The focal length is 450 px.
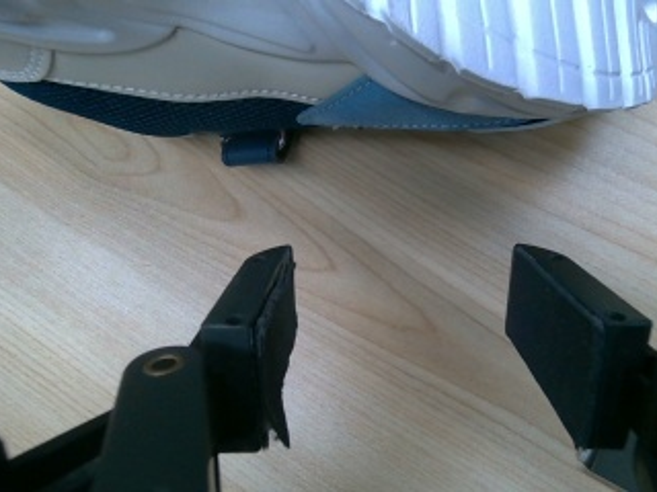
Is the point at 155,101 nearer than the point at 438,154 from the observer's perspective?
Yes

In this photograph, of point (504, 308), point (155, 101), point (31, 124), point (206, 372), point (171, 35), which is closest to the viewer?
point (206, 372)

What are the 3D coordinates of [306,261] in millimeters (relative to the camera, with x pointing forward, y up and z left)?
(157, -5, 7)

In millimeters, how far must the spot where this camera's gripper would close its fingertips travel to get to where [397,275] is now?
41

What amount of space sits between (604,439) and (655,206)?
10.7cm

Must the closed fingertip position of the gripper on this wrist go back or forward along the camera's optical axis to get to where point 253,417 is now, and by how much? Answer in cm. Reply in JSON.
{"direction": "back", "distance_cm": 3.9}

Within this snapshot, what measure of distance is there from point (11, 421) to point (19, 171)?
9.2cm

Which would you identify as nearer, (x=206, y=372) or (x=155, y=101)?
(x=206, y=372)

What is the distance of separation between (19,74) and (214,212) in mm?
68

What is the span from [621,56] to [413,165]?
2.74 inches

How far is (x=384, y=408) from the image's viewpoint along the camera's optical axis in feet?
0.48

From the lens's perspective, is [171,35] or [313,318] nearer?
[171,35]

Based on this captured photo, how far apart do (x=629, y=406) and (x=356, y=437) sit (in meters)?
0.10

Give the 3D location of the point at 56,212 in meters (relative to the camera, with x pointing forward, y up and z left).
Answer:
(0.175, 0.013, 0.102)

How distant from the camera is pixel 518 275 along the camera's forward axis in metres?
0.09

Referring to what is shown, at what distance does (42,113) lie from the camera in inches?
7.17

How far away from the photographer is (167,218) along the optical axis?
168mm

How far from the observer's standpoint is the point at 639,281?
0.14 metres

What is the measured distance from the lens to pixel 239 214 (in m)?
0.16

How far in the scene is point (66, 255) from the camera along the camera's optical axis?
0.564ft

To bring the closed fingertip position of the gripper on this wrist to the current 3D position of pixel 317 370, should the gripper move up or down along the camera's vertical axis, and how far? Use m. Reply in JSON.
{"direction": "down", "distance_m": 0.035}

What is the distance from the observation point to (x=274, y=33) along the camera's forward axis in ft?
0.31

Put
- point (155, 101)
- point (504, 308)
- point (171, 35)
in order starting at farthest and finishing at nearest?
point (504, 308) → point (155, 101) → point (171, 35)

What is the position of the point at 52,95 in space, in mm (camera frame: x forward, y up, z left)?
(121, 39, 71)

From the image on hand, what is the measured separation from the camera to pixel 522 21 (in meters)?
0.09

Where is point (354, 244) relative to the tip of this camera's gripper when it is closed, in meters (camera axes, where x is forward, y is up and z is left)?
(0.044, 0.007, 0.009)

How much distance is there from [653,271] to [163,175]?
17.5 centimetres
